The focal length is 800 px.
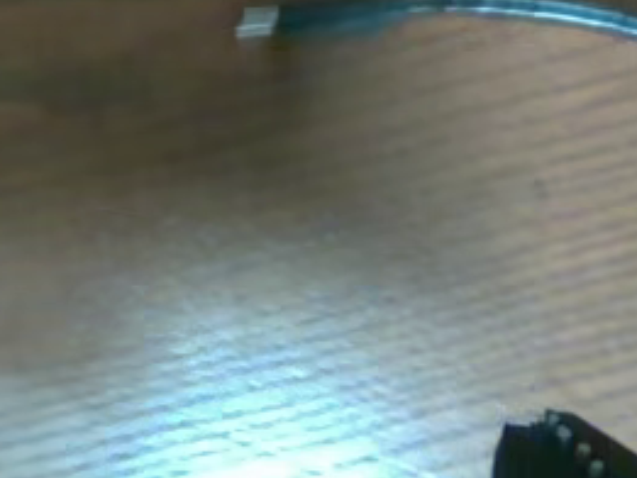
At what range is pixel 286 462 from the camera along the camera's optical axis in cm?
16.3

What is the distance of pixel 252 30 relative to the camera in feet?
0.505

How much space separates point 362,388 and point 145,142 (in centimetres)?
6.6

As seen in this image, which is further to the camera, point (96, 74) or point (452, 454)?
point (452, 454)

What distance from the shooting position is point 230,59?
0.504ft

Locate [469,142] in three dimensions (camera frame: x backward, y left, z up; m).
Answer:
(-0.166, -0.030, 0.020)

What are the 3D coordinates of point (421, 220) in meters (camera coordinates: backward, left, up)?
(-0.165, -0.020, 0.004)

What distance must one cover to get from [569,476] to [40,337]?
100mm

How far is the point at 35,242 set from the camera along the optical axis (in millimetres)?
149

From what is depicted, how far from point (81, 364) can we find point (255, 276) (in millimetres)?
38

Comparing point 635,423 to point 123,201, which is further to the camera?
point 635,423

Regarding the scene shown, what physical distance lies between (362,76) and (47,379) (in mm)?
86

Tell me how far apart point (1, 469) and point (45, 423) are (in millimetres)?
12

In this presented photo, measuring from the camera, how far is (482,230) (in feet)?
0.550

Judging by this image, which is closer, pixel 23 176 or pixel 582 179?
pixel 23 176

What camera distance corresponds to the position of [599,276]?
17.4cm

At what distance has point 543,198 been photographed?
170 mm

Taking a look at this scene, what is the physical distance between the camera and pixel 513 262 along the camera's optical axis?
17.0cm

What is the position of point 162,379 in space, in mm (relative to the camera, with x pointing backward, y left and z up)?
(-156, 31, -27)

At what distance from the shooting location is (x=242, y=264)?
0.158m
